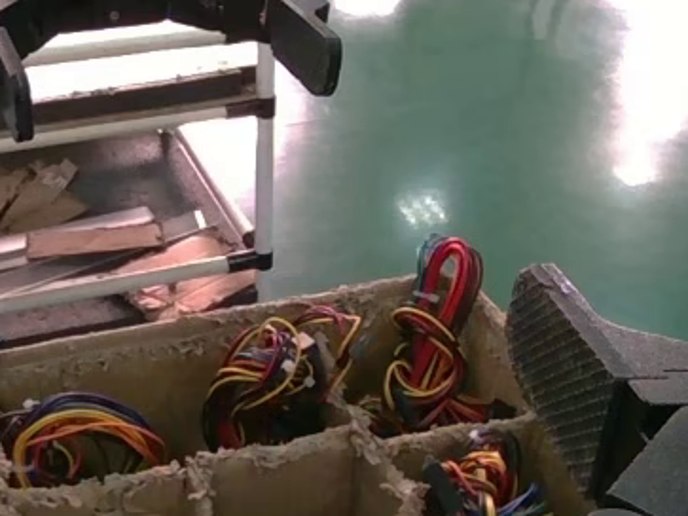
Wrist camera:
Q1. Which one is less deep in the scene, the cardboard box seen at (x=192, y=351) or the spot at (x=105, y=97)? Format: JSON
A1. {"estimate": "cardboard box seen at (x=192, y=351)"}

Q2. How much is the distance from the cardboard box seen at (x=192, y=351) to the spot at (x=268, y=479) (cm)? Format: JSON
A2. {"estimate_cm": 8.9}

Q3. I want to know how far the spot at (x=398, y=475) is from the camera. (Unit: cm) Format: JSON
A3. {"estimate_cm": 41.4}

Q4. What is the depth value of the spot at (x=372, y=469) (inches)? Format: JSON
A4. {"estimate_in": 16.5}

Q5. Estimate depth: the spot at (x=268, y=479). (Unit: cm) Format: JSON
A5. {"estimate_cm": 42.5}

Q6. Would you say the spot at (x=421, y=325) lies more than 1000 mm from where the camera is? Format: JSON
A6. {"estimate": false}

